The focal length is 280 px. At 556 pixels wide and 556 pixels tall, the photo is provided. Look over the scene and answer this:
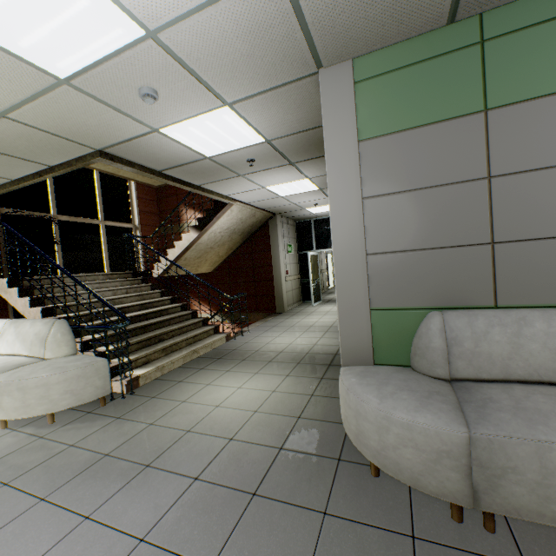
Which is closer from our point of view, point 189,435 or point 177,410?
point 189,435

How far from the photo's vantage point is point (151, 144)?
11.9 ft

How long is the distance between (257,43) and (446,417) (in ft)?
9.54

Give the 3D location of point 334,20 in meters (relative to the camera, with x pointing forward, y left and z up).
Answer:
(2.00, -0.41, 1.85)

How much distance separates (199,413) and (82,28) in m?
3.47

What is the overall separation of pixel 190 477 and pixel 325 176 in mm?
5275

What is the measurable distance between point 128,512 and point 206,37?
3.39m

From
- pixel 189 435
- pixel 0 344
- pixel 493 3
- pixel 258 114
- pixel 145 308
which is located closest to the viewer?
pixel 493 3

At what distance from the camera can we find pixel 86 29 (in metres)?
1.90

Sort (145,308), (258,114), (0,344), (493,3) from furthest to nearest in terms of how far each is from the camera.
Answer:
(145,308) > (0,344) > (258,114) > (493,3)

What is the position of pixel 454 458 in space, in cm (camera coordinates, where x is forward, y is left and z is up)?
(154, -98, -100)

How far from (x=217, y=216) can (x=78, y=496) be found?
5.86 m

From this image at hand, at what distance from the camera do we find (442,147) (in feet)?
7.27

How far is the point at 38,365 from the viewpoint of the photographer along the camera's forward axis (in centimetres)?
330

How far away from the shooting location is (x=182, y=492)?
2.01 meters

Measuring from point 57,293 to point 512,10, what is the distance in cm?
699

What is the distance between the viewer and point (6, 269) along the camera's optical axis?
6.61 metres

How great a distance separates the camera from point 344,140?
2465 mm

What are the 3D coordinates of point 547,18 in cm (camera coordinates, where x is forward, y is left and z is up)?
(193, -187, 180)

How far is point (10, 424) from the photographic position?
127 inches

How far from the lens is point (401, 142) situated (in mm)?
2322

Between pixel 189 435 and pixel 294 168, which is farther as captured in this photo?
pixel 294 168

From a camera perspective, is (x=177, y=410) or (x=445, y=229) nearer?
(x=445, y=229)
